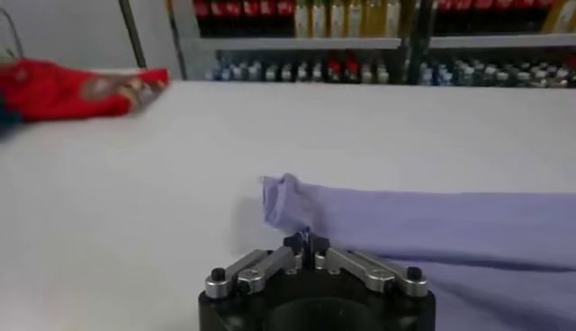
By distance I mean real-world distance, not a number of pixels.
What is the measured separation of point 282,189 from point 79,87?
458mm

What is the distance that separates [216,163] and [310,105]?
202mm

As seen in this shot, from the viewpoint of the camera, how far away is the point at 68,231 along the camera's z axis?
278mm

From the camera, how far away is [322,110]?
1.541 feet

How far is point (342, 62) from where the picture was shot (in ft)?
4.538

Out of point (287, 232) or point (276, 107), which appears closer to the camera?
point (287, 232)

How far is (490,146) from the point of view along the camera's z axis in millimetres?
371

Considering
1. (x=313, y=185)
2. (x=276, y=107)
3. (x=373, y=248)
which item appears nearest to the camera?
(x=373, y=248)

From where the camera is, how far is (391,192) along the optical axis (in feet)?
0.996

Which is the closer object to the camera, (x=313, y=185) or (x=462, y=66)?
(x=313, y=185)

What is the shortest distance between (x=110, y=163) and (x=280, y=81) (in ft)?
3.651

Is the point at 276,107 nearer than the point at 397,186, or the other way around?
the point at 397,186

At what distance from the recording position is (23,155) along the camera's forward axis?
39.3 centimetres

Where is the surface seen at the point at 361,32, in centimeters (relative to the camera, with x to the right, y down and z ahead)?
(30.2, -56.7, 122.0)

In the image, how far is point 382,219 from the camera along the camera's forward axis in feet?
0.907

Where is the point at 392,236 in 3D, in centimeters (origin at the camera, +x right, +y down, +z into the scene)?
(9.2, 5.8, 26.0)

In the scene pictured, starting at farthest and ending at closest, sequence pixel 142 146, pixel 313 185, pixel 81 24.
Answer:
1. pixel 81 24
2. pixel 142 146
3. pixel 313 185

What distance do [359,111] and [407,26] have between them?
88.4 centimetres

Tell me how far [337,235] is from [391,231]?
0.156 ft

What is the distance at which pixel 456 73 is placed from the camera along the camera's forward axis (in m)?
1.291

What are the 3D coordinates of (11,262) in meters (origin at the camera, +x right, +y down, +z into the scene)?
(-0.236, 0.078, 0.251)

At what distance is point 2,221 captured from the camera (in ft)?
0.954

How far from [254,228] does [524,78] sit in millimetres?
1448
